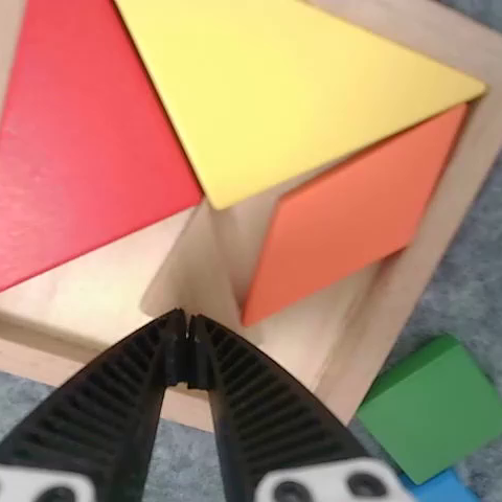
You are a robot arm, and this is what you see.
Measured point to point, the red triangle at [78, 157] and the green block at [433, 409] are 12.0 centimeters apart.
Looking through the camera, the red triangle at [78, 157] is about 11.1 centimeters away.
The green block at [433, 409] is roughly 3.6 centimeters across.
